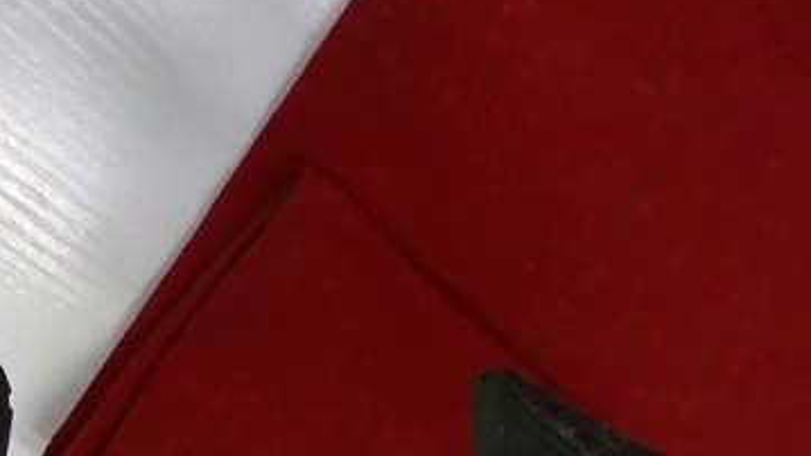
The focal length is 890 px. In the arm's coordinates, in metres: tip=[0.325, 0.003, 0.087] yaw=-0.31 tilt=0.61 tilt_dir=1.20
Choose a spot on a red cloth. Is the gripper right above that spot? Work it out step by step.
Red cloth: at (638, 138)
Going straight down, the gripper lands at: (239, 269)
Offset right in the image ≈ 0.098 m
Offset up in the image ≈ 0.032 m
Image right, in the arm's axes = (cos(yaw), sin(yaw)) = (cos(-0.31), sin(-0.31)) = (0.952, -0.305)
Image up, in the arm's axes = (-sin(yaw), cos(yaw)) = (0.305, 0.952)
Move = offset right * image right + offset up * image up = 0.098 * (0.952, -0.305) + 0.032 * (0.305, 0.952) = (0.103, 0.001) m
New position = tip + move = (0.325, 0.003) + (0.103, 0.001) = (0.428, 0.004) m
Length of the move = sqrt(0.103^2 + 0.001^2) = 0.103 m
Lined up (within 0.02 m)? 0.103 >= 0.02, so no
